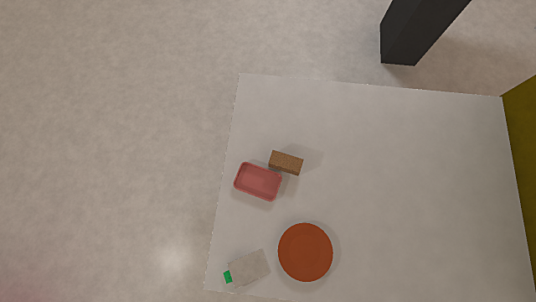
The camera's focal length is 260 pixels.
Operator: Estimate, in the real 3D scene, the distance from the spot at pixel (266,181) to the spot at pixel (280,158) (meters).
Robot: 0.12 meters
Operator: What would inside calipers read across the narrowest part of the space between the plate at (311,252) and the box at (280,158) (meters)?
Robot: 0.20 meters
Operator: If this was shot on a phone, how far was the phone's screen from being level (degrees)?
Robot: 17°
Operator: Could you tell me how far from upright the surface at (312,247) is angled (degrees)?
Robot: 90°
